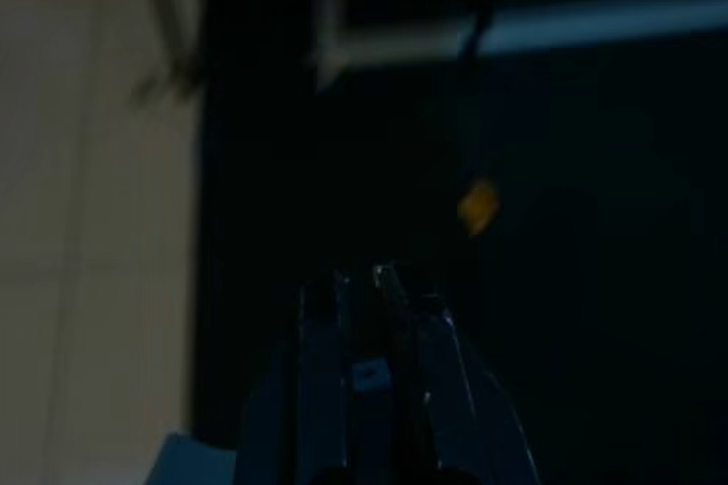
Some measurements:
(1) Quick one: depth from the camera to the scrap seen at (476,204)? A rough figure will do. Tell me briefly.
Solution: Approximately 75 cm.
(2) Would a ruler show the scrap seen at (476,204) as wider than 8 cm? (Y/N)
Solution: N
